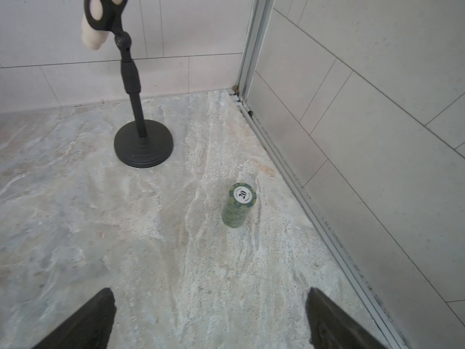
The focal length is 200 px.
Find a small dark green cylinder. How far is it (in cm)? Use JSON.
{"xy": [238, 205], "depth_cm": 27.0}
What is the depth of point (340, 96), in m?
0.308
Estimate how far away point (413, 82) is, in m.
0.226
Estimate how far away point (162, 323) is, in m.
0.246
